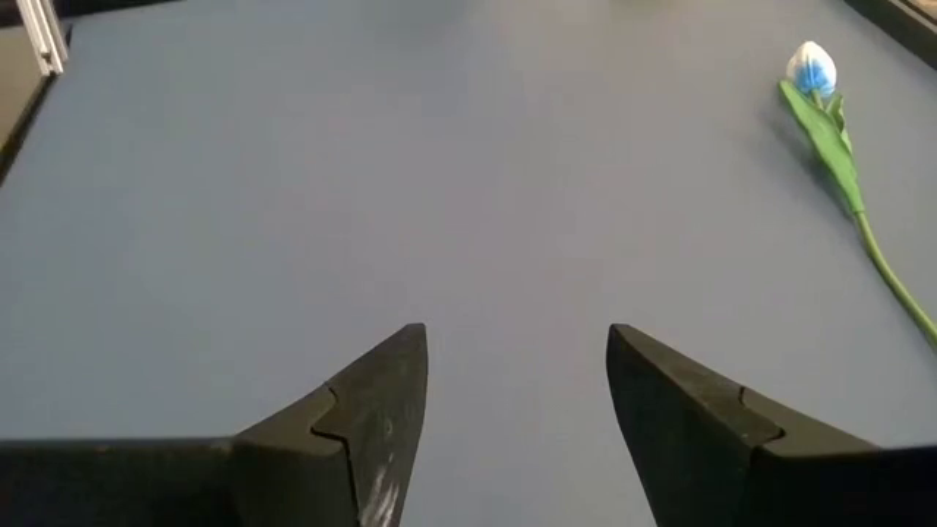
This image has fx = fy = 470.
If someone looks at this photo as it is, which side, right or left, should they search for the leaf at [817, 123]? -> Right.
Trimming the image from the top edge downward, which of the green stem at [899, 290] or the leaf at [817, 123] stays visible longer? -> The green stem.
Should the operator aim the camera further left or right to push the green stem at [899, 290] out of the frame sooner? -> Left.
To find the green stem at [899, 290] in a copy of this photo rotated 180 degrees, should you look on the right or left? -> Left.
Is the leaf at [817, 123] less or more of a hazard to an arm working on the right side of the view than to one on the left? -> More.
